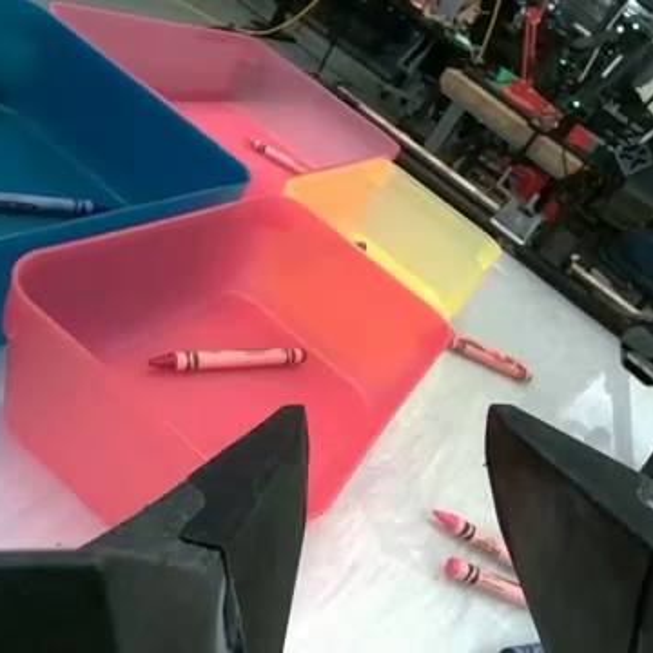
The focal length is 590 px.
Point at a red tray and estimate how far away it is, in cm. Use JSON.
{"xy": [347, 345], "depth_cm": 34.9}
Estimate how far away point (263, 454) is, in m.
0.08
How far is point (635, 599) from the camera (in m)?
0.06
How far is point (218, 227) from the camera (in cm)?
30.6
